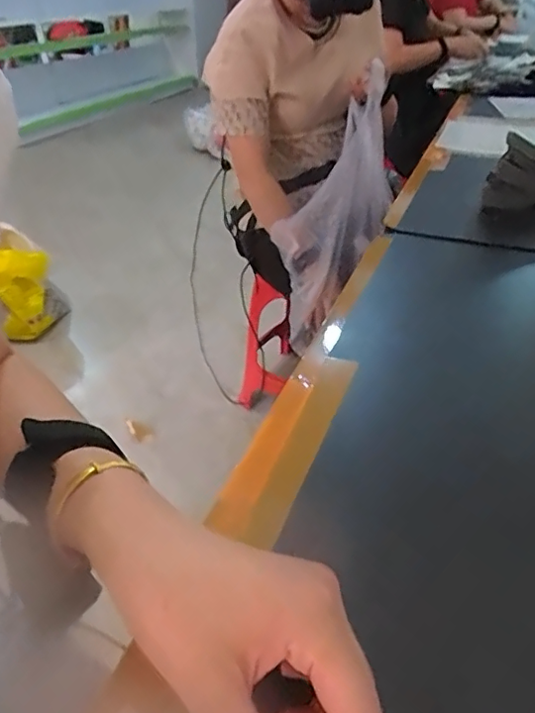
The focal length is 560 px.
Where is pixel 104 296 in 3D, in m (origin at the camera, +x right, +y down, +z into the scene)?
(-0.619, -0.228, 2.116)

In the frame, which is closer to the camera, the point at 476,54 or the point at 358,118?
the point at 358,118

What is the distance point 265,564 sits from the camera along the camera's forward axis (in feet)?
0.74

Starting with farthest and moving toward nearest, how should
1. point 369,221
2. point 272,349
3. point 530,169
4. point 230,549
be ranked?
point 272,349 > point 369,221 > point 530,169 > point 230,549

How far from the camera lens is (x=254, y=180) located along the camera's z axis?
109.9cm

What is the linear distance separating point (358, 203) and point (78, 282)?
4.609 feet

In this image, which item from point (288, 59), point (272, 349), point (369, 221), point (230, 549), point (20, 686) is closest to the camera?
point (230, 549)

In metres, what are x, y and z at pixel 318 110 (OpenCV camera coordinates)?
(0.104, -0.503, 1.139)

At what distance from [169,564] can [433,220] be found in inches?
33.84

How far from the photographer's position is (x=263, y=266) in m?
1.27

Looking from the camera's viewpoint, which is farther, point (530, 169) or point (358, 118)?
point (358, 118)

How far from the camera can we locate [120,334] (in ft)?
6.75

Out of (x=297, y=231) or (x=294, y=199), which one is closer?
(x=297, y=231)

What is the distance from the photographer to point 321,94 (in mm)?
1133

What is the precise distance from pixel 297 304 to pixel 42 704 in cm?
85.9

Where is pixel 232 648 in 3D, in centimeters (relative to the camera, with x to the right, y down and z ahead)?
(-1.3, 10.6, 20.3)

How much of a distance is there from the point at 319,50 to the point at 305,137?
0.17 m

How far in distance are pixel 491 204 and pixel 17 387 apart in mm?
698

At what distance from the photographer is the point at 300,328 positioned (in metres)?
1.11

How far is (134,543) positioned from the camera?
0.757 ft

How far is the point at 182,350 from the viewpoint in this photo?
6.550 feet

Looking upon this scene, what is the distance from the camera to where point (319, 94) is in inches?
44.62

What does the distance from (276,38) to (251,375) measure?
32.98 inches
